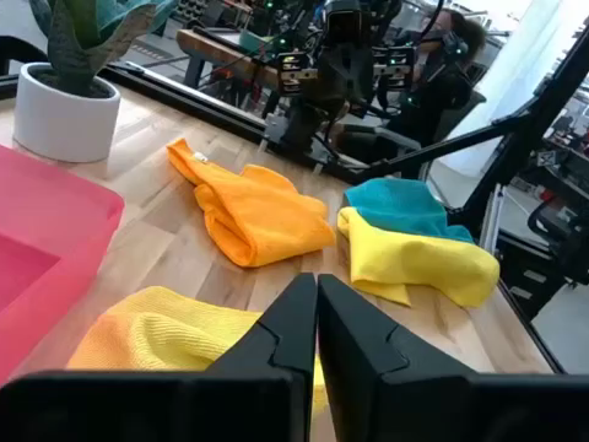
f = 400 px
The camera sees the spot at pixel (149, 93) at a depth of 72.6 cm.
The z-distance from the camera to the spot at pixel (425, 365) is 6.0 cm.
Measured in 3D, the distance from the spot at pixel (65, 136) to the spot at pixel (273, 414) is 45.9 cm.
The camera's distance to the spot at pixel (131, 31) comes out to 40.1 cm.
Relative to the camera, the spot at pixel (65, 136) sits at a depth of 41.2 cm.
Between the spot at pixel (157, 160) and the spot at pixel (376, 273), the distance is 31.4 cm.
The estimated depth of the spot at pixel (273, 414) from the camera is 3.5 cm.
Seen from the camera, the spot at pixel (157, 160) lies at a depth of 52.1 cm.
